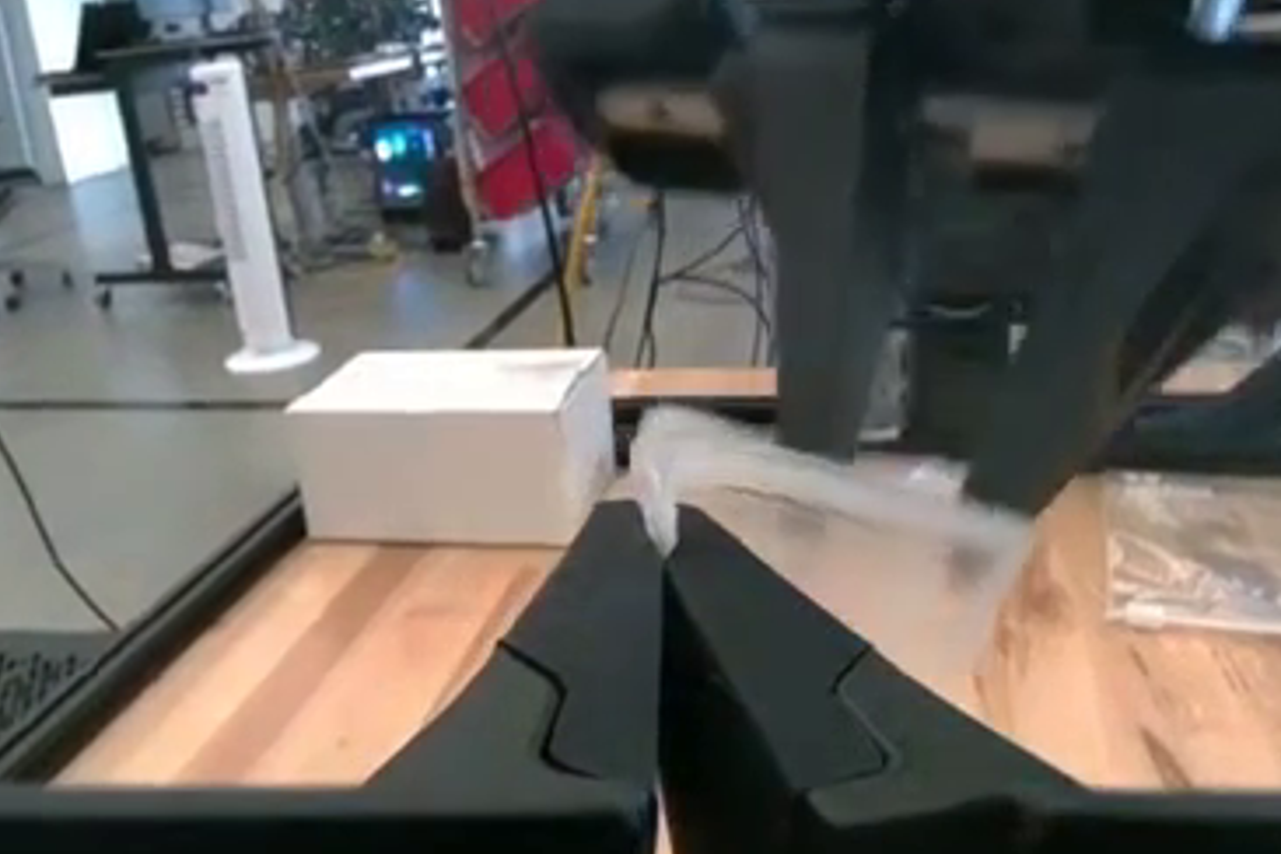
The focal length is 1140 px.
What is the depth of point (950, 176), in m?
0.204
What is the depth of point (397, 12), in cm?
440.6
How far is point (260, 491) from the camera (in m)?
2.545
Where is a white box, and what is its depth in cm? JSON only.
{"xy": [456, 442], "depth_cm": 60.1}
